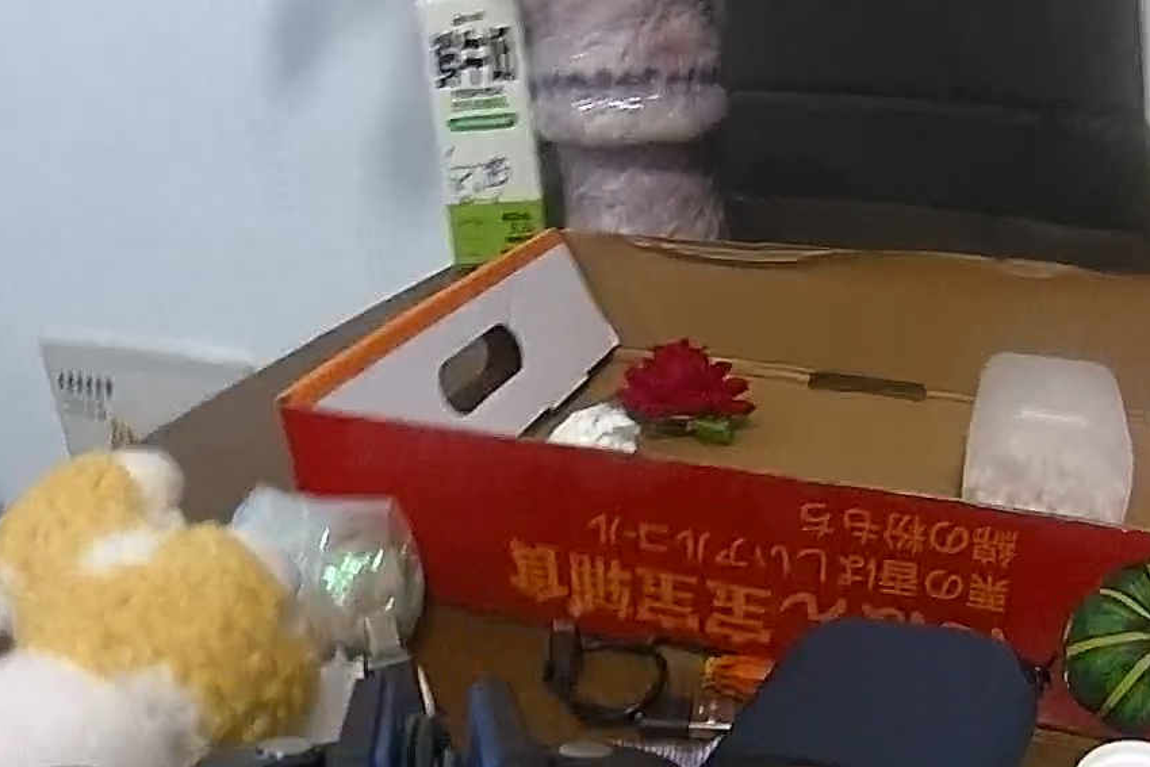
Question: Which of these is closer to the viewer: the red flower at 673,386 or the plush toy at 154,629? Reply in plain English.
Answer: In the depth comparison of the red flower at 673,386 and the plush toy at 154,629, the closer one is the plush toy.

Question: Length of the red flower at 673,386 in cm? Reply in plain English.
Answer: Judging from the image, the red flower at 673,386 is about 5.2 cm long.

Question: Estimate the red flower at 673,386's real width, not how big it looks in the image. In cm, please. Reply in plain English.
Answer: The breadth of the red flower at 673,386 is about 3.7 cm.

